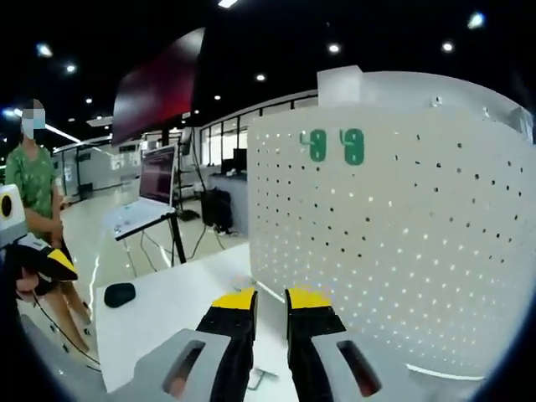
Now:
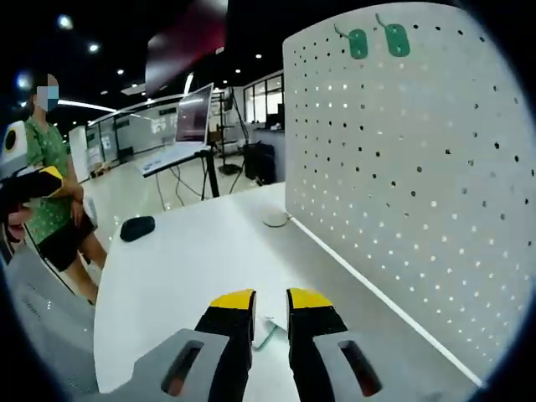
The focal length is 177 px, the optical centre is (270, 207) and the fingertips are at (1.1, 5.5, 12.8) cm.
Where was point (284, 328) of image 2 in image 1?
[271, 372]
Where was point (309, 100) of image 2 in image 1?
[270, 179]
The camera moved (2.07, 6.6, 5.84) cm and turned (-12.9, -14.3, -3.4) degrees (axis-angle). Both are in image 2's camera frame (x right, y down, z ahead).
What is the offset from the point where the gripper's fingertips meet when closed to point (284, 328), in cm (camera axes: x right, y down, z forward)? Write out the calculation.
Match in image 1: (271, 372)
Lens distortion: too large to triangulate
Estimated depth ~ 17.0 cm
Right of the camera ~ 1.5 cm
Down from the camera ~ 14.1 cm
Offset = (right, down, depth) - fingertips = (1.5, 14.1, 17.0) - (1.1, 5.5, 12.8) = (0.4, 8.6, 4.2) cm
Between the fingers? no
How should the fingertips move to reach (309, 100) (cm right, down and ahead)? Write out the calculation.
Match in image 1: (270, 179)
Lens distortion: too large to triangulate
Estimated depth ~ 22.8 cm
Right of the camera ~ 5.8 cm
Down from the camera ~ -16.0 cm
Offset = (right, down, depth) - fingertips = (5.8, -16.0, 22.8) - (1.1, 5.5, 12.8) = (4.7, -21.5, 10.0) cm
Between the fingers? no
